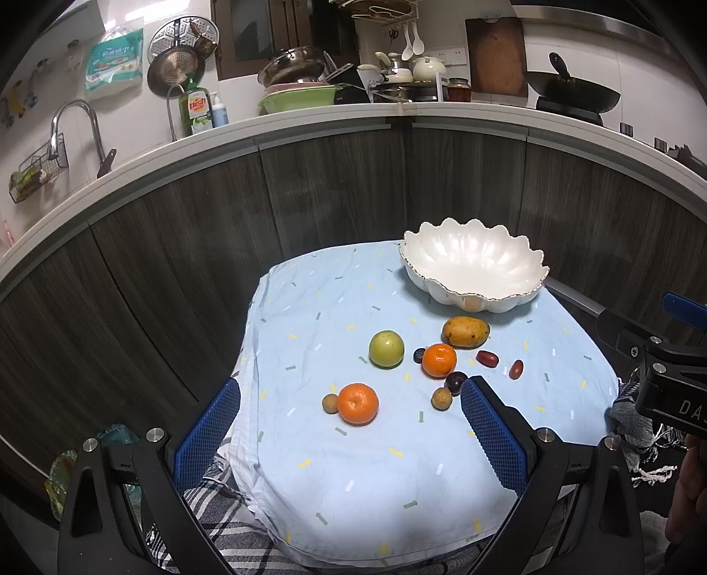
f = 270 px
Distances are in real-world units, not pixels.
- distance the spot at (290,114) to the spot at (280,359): 49.6 cm
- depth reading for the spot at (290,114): 47.8 cm
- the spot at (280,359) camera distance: 38.6 cm
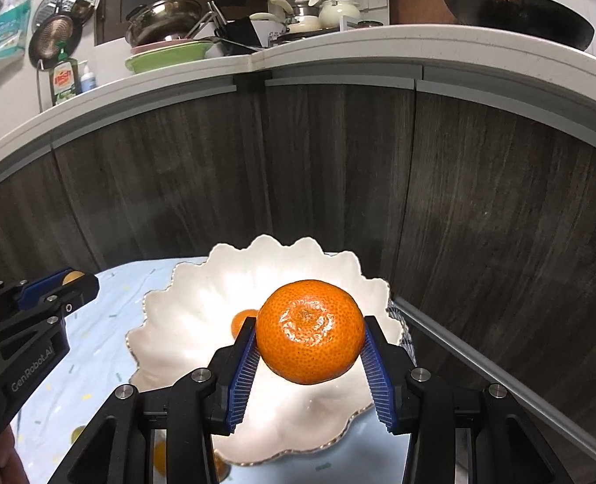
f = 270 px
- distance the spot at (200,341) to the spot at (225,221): 37.2 cm
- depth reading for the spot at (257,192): 64.9 cm
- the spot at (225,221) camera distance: 63.2 cm
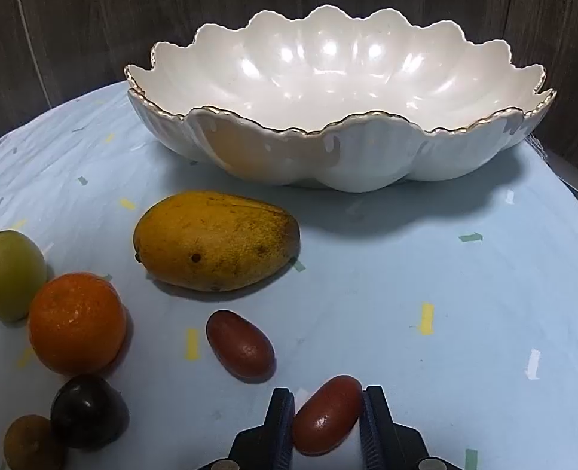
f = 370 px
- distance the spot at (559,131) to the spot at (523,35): 11.3 cm
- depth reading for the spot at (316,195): 20.5 cm
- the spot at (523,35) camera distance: 29.4 cm
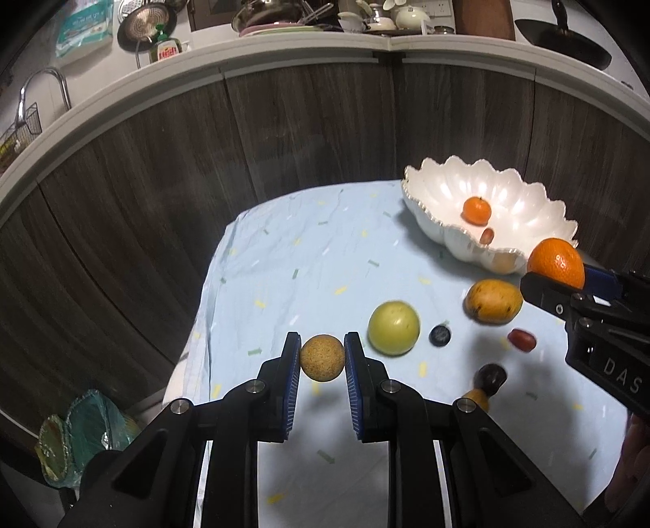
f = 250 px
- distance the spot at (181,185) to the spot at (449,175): 49.1 cm
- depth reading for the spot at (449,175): 38.2 cm
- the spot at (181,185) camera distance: 39.1 cm
